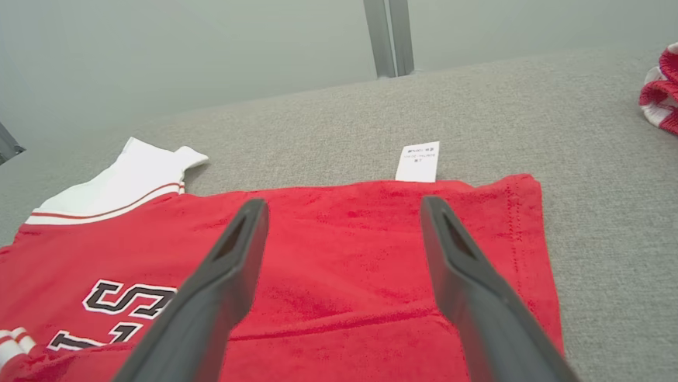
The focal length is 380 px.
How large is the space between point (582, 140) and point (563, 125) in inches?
0.88

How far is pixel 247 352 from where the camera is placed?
0.650 ft

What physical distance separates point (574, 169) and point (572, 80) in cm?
13.9

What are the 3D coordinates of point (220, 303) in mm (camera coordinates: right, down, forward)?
(-24, 22, 76)

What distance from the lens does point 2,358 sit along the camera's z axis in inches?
8.40

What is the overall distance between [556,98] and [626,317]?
0.666ft

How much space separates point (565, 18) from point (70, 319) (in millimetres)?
793

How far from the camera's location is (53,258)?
30.2cm

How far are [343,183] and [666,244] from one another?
196mm

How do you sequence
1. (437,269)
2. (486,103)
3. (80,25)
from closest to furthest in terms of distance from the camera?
1. (437,269)
2. (486,103)
3. (80,25)

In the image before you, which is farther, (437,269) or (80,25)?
(80,25)

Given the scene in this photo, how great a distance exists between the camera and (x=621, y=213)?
222mm

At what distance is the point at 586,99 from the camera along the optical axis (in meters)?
0.315

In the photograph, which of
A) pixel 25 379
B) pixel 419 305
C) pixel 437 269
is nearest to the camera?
pixel 437 269

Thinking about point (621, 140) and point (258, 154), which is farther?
point (258, 154)

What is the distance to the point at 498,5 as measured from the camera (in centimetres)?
64.9

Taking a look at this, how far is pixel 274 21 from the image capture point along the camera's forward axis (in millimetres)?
703

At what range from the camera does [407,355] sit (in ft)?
0.590

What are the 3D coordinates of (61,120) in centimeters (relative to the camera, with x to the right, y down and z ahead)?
(-68.6, -17.3, 90.5)

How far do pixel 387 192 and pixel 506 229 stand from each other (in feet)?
0.246

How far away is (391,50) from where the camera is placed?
724 mm

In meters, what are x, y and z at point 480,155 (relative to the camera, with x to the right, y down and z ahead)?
(0.104, -0.026, 0.285)
